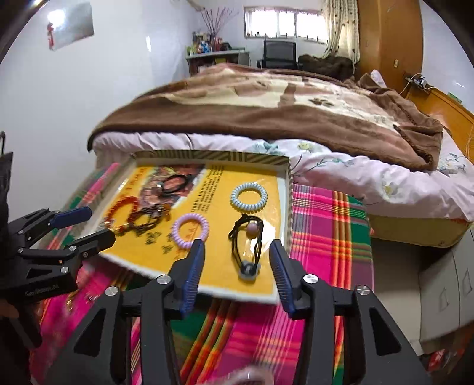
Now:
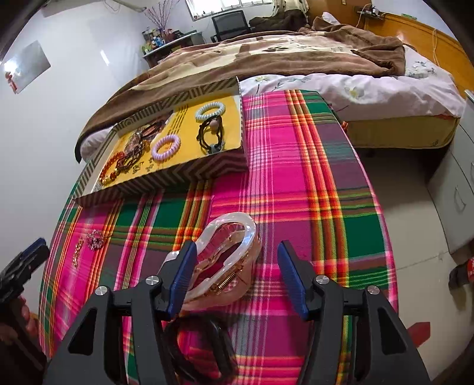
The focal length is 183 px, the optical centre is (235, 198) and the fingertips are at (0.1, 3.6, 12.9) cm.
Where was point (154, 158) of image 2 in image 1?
[175, 239]
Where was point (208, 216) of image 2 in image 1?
[227, 344]
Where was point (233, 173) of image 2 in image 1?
[261, 304]
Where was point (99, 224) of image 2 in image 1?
[101, 283]
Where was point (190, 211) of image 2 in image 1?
[209, 330]
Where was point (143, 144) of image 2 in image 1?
[164, 208]
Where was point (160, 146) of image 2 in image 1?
[183, 222]
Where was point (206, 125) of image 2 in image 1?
[242, 222]
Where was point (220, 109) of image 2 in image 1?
[261, 201]
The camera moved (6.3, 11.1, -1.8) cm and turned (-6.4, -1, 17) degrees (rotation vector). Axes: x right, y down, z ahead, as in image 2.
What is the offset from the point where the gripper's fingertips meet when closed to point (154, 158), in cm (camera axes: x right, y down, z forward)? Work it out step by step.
Same point in image 1: (175, 239)
Lens distortion: too large to triangulate
Depth by eye ≈ 25.0 cm
Right of the camera ≈ -12.1 cm
Down from the camera ≈ -6.1 cm
From the fingertips = (right, down, depth) - fingertips = (-12.1, -6.1, 25.0) - (0.1, 3.6, 12.9) = (-12.2, -9.7, 12.1) cm
Between the fingers? no
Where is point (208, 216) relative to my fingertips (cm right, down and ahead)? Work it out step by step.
Same point in image 1: (227, 344)
Lens distortion: too large to triangulate
Depth by eye ≈ 17.8 cm
Right of the camera = (x - centre x) × depth / focal length = (208 - 235) × 17.8 / 183 = -2.6 cm
Down from the camera = (y - centre y) × depth / focal length = (216 - 198) × 17.8 / 183 = 1.8 cm
From the fingertips = (right, down, depth) - fingertips = (-2.6, 1.8, 17.8) - (0.1, 3.6, 12.9) = (-2.7, -1.8, 4.9) cm
Between the fingers? no
